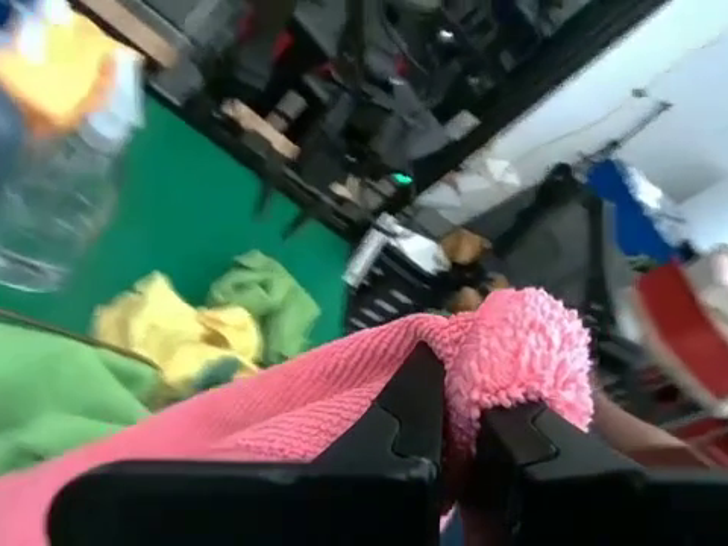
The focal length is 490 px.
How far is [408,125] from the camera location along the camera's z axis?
61.6cm

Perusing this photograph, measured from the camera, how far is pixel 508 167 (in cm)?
322.4

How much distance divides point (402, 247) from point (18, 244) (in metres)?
0.753

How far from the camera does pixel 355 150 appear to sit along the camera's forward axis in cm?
64.4

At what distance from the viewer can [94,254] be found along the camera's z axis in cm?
58.2

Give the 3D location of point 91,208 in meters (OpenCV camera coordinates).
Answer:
(-0.252, -0.060, 0.463)

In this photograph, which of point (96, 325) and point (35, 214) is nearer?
point (35, 214)

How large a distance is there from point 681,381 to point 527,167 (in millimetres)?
1612

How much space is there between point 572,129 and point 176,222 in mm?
2872

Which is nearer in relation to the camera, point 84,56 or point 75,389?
point 75,389

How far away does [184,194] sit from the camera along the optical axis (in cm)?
73.2

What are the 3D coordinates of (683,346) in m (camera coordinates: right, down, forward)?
(1.350, 0.311, 2.007)

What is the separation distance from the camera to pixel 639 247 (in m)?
2.383

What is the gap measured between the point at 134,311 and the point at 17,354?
7.96 inches

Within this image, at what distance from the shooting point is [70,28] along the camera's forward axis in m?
0.588

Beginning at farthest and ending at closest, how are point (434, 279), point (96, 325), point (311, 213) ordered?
point (434, 279)
point (311, 213)
point (96, 325)

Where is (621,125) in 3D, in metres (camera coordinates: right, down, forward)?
(1.534, -0.883, 2.863)

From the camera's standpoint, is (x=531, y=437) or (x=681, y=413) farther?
(x=681, y=413)

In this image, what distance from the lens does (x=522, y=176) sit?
3188mm

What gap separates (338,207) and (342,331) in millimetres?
268

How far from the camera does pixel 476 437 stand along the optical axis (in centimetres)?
7.2

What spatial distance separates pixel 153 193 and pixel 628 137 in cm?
293.3

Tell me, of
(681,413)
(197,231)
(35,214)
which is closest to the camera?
(35,214)
